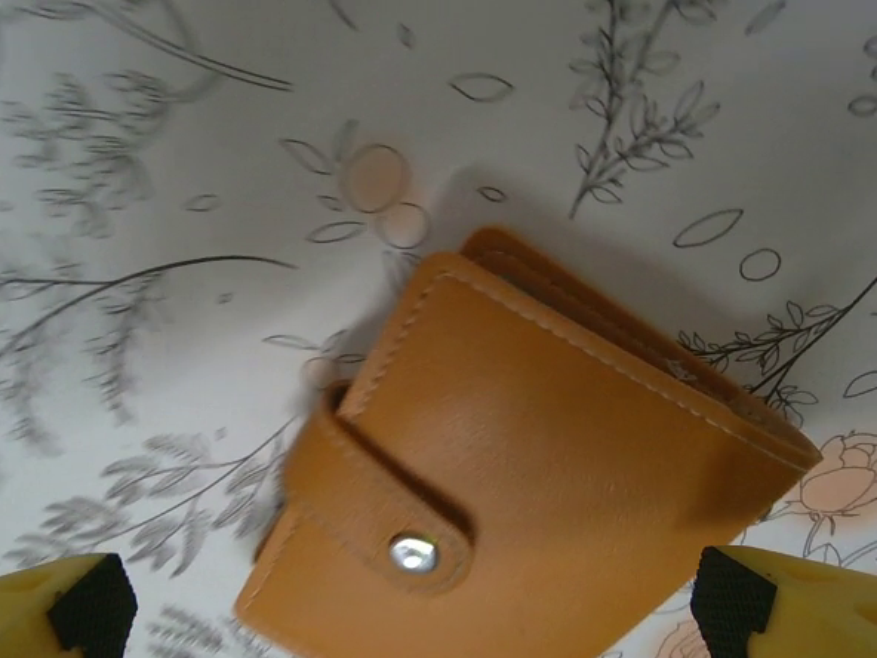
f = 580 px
Do we move right or left to line up with the card holder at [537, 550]?
A) left
B) right
=> B
Teleop check — nudging the hand 4 cm forward, would it still be short of the card holder?
A) No
B) Yes
=> A
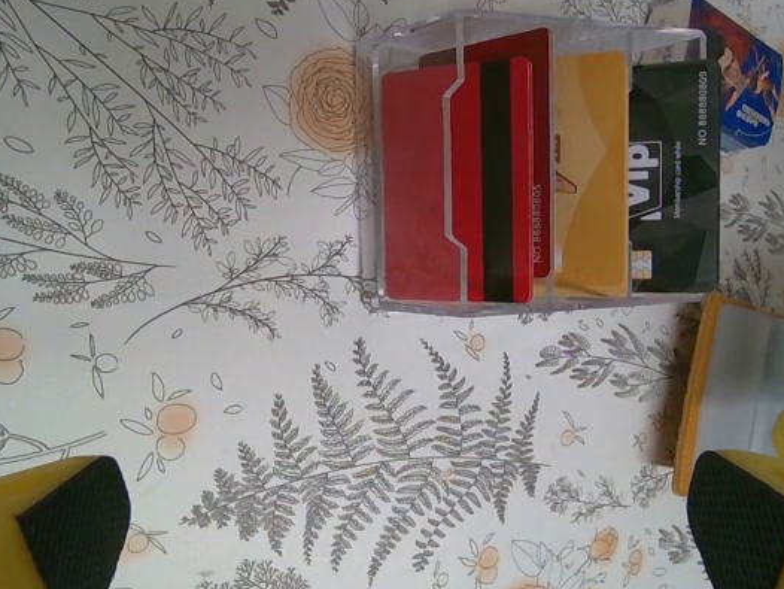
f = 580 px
Do we move right or left to line up with the small blue square?
A) right
B) left
=> A
Teleop check — nudging the hand 9 cm forward, would it still be short of the credit cards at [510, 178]?
A) Yes
B) No
=> A
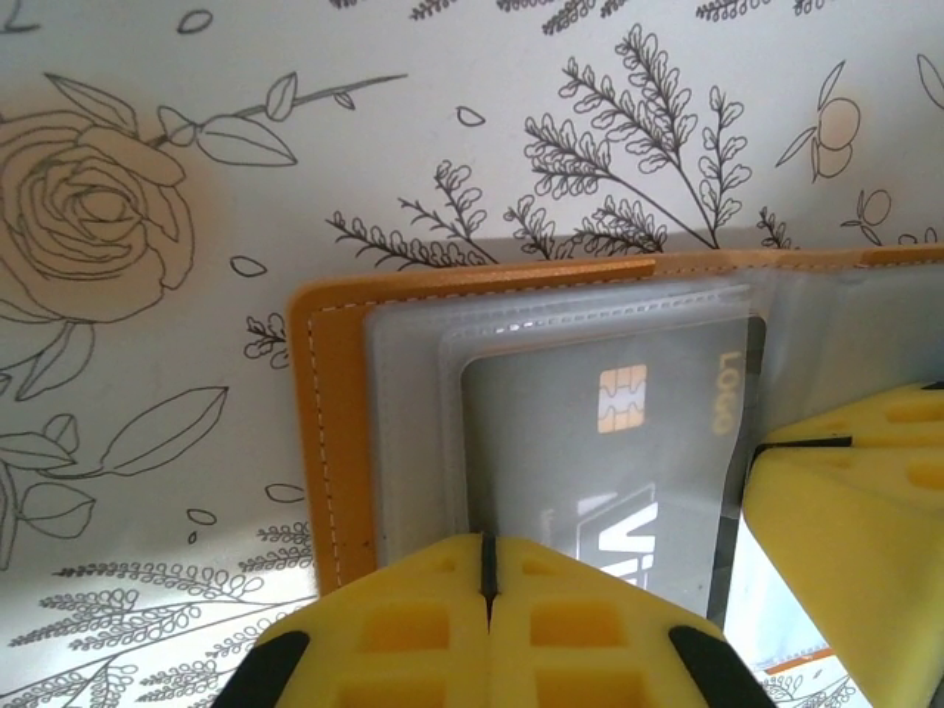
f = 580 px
Do we move right or left to line up with the dark credit card?
A) right
B) left
=> A
Teleop check — nudging the hand 2 cm forward, would it still be short of the dark credit card?
A) Yes
B) No
=> B
